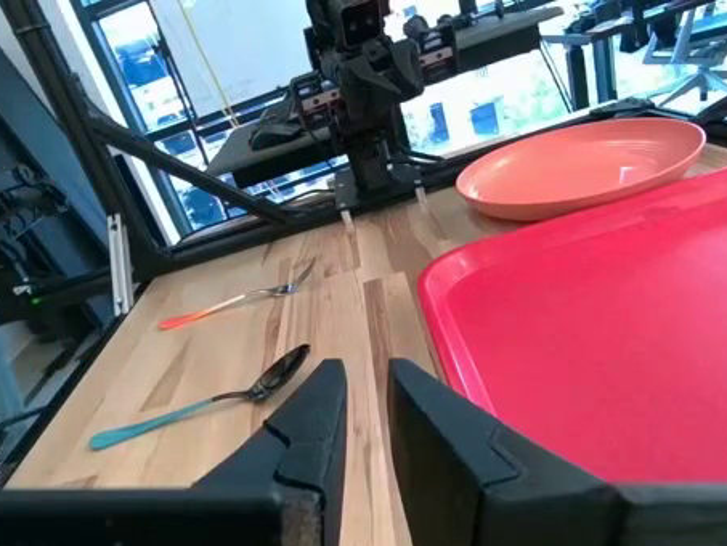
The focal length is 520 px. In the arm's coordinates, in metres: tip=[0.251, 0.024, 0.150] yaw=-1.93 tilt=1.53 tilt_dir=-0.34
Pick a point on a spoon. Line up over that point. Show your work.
Spoon: at (284, 368)
Spot straight below the gripper: below the picture
Gap right in the picture ≈ -0.086 m
Gap up in the picture ≈ 0.265 m
Picture right, in the arm's axes = (cos(yaw), sin(yaw)) = (cos(-1.93), sin(-1.93)) = (-0.352, -0.936)
Picture up, in the arm's axes = (-sin(yaw), cos(yaw)) = (0.936, -0.352)
Move = gap right · picture right + gap up · picture up = -0.086 · (-0.352, -0.936) + 0.265 · (0.936, -0.352) = (0.278, -0.013) m
Goal = tip + move = (0.251, 0.024) + (0.278, -0.013) = (0.529, 0.011) m
Distance to move = √(0.278² + (-0.013)²) = 0.278 m
Lined up to begin with (within 0.02 m)? 0.278 ≥ 0.02, so no
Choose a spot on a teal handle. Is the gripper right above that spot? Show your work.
Teal handle: at (124, 434)
Spot straight below the gripper: below the picture
Gap right in the picture ≈ -0.234 m
Gap up in the picture ≈ 0.259 m
Picture right, in the arm's axes = (cos(yaw), sin(yaw)) = (cos(-1.93), sin(-1.93)) = (-0.352, -0.936)
Picture up, in the arm's axes = (-sin(yaw), cos(yaw)) = (0.936, -0.352)
Move = gap right · picture right + gap up · picture up = -0.234 · (-0.352, -0.936) + 0.259 · (0.936, -0.352) = (0.325, 0.128) m
Goal = tip + move = (0.251, 0.024) + (0.325, 0.128) = (0.576, 0.152) m
Distance to move = √(0.325² + 0.128²) = 0.349 m
Lined up (within 0.02 m)? 0.349 ≥ 0.02, so no
